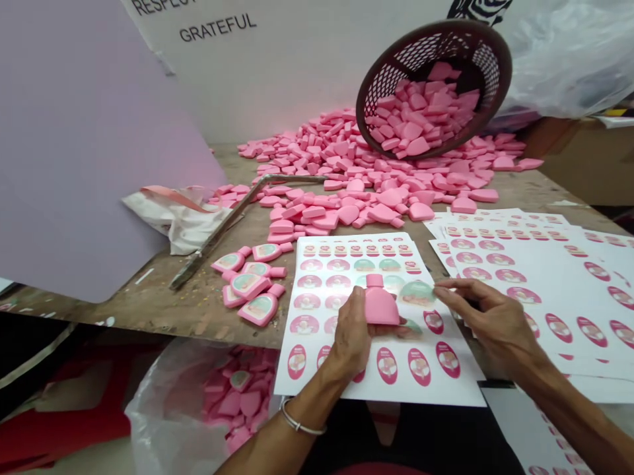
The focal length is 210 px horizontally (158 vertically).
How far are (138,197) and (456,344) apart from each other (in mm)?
650

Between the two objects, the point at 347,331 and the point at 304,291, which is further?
the point at 304,291

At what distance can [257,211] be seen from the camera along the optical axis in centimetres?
62.7

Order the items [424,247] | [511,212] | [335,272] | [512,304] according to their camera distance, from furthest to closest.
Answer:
[511,212] → [424,247] → [335,272] → [512,304]

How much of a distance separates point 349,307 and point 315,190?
0.566 meters

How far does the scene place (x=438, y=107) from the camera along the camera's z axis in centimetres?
59.8

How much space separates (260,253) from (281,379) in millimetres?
281

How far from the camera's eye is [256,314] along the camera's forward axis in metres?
0.343

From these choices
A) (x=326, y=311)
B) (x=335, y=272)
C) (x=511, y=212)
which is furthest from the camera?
(x=511, y=212)

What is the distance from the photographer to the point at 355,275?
1.262 feet

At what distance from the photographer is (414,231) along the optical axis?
1.627ft

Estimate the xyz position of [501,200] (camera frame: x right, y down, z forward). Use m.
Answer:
(0.512, -0.138, 0.560)

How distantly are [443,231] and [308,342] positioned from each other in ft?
1.359

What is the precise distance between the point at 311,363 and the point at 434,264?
319 millimetres

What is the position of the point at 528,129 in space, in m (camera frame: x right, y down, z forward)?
(0.711, -0.482, 0.671)

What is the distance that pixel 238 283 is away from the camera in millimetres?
367

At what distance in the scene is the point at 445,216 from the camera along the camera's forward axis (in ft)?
1.719

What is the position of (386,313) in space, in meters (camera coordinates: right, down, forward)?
(0.094, 0.137, 0.278)

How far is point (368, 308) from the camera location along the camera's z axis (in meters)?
0.281

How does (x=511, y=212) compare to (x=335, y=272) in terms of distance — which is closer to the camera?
(x=335, y=272)

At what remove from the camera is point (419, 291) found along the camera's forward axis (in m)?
0.256

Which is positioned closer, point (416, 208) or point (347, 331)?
point (347, 331)

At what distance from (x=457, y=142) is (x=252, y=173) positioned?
0.709 meters
